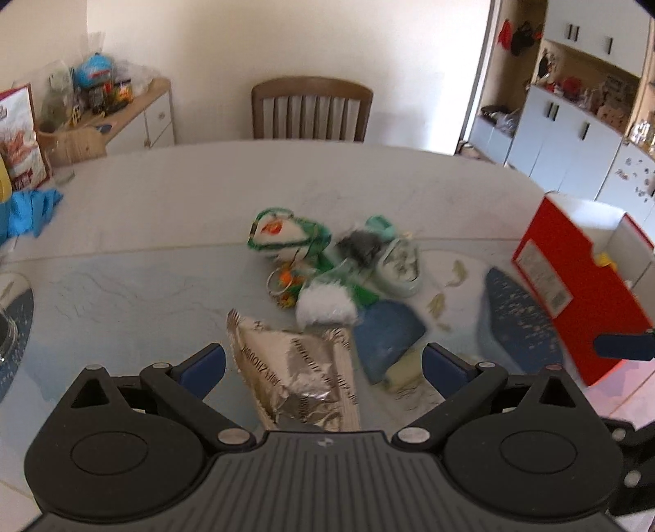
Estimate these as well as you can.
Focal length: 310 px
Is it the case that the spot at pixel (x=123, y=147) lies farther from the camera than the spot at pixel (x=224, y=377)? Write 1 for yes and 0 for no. 1
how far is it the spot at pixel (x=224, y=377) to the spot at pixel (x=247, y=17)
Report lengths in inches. 44.6
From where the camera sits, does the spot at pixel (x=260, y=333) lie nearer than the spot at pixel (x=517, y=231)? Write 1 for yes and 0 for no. 1
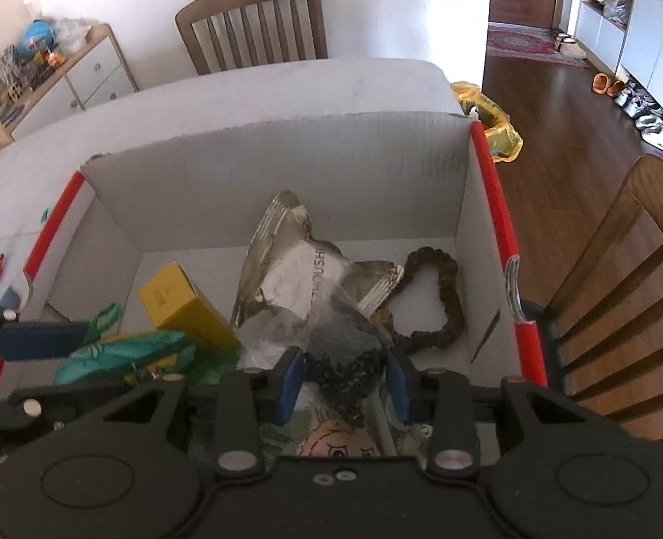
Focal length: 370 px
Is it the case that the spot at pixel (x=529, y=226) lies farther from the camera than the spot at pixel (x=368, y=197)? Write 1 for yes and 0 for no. 1
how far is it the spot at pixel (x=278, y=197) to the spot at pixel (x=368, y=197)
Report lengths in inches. 2.3
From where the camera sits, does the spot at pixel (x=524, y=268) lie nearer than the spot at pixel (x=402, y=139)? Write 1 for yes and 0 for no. 0
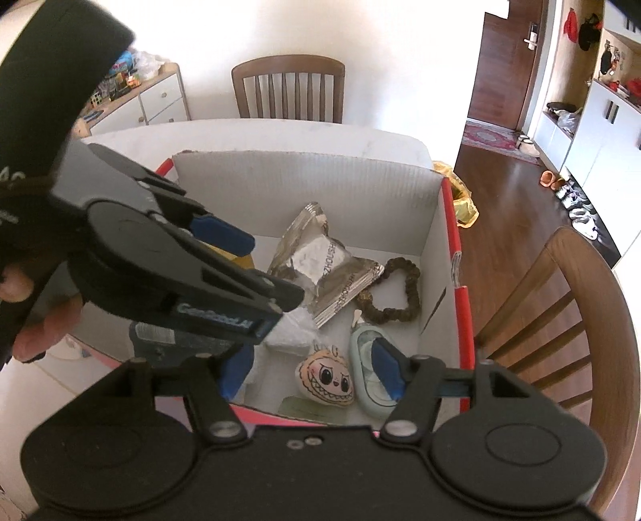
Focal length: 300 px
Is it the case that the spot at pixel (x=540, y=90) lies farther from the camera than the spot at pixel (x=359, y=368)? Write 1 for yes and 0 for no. 1
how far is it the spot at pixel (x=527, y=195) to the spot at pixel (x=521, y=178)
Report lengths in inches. 8.8
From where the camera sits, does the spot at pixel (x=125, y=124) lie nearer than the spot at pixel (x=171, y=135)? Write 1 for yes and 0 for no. 0
